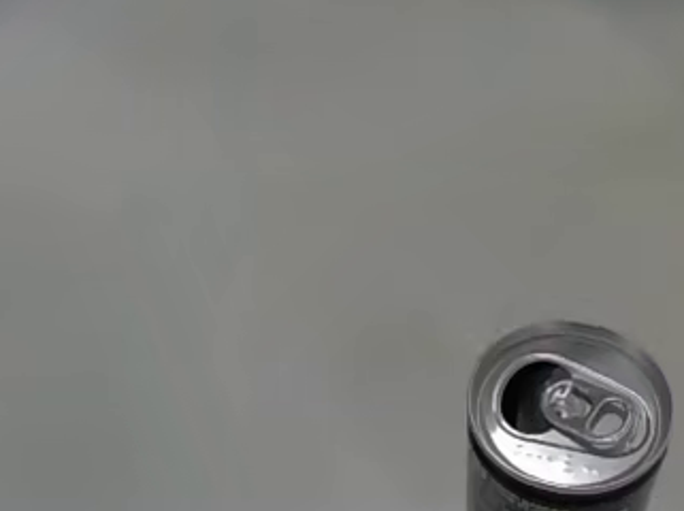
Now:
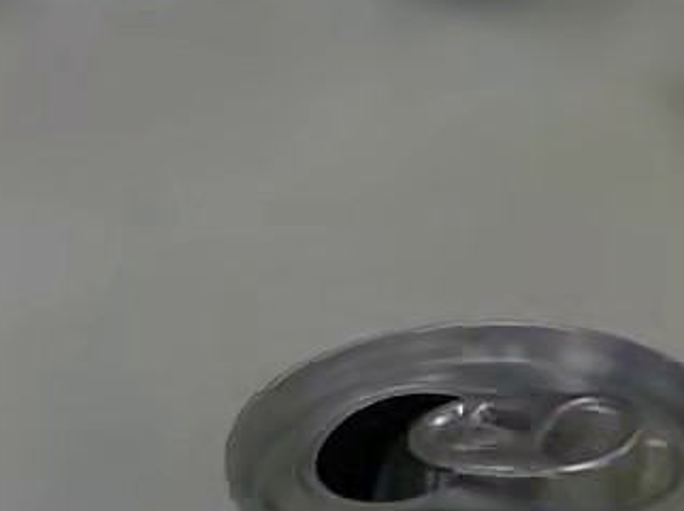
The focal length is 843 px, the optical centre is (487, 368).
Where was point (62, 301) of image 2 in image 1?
[261, 197]
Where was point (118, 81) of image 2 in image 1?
[281, 6]
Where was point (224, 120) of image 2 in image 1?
[367, 58]
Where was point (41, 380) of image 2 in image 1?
[254, 254]
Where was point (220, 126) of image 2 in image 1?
[365, 64]
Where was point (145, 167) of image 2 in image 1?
[310, 92]
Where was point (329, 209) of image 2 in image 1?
[447, 152]
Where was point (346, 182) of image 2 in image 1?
[460, 130]
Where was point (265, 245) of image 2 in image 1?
[401, 175]
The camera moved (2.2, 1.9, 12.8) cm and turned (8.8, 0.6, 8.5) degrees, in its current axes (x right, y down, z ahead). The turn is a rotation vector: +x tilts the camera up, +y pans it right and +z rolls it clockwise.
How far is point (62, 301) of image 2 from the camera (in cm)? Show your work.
Same point in image 1: (261, 197)
Lens distortion: small
Without the rotation = (261, 197) rotated by (-8.8, -0.6, -8.5) degrees = (242, 363)
Parallax in x = 242 − 62 = 180 px
Pixels from centre = 242 − 487 = -245 px
Depth = (focal length × move right − pixels from centre × move ahead) ÷ parallax = (843 × 2.2 − (-245) × 12.8) ÷ 180 = (1854.6 − (-3136)) ÷ 180 = 4990.6 ÷ 180 = 27.7 cm
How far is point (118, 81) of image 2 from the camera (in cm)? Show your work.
Same point in image 1: (281, 6)
Lens distortion: small
Without the rotation = (281, 6) rotated by (-8.8, -0.6, -8.5) degrees = (242, 182)
Parallax in x = 242 − 118 = 124 px
Pixels from centre = 242 − 487 = -245 px
Depth = (focal length × move right − pixels from centre × move ahead) ÷ parallax = (843 × 2.2 − (-245) × 12.8) ÷ 124 = (1854.6 − (-3136)) ÷ 124 = 4990.6 ÷ 124 = 40.2 cm
